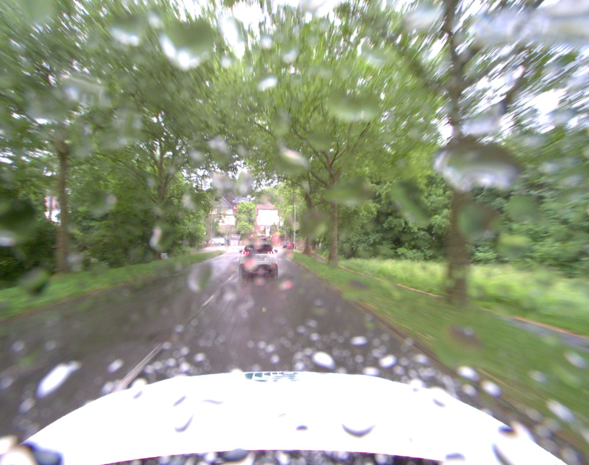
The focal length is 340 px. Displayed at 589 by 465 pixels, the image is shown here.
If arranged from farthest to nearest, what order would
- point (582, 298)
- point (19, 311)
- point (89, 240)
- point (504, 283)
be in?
point (89, 240) → point (504, 283) → point (582, 298) → point (19, 311)

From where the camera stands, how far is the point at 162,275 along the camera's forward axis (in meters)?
15.7

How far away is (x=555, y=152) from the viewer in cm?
1186

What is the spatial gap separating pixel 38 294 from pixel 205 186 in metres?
26.4

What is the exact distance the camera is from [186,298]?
899cm

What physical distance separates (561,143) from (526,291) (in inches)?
295

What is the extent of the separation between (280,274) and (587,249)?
21901 mm

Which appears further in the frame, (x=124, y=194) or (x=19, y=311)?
(x=124, y=194)

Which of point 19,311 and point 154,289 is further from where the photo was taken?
point 154,289

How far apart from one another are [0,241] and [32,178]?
222 inches

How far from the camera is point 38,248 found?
20.0 m

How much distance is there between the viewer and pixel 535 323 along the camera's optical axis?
12.8 meters

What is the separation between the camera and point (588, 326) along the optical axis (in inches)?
445

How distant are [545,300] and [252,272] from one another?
38.0 feet

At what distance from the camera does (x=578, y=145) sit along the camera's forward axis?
10.9 m

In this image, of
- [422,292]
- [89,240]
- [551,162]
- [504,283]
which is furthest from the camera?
[89,240]

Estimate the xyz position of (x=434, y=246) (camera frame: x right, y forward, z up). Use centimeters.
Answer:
(2115, 5465, -213)

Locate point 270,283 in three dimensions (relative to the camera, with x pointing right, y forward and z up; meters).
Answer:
(-0.96, 12.59, -1.87)

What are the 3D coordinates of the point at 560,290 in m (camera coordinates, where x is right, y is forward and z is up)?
(12.30, 17.02, -2.72)

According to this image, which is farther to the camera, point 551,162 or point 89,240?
point 89,240

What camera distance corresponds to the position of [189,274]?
52.7 ft

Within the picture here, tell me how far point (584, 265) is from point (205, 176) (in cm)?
2799

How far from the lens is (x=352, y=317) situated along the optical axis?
23.0 feet
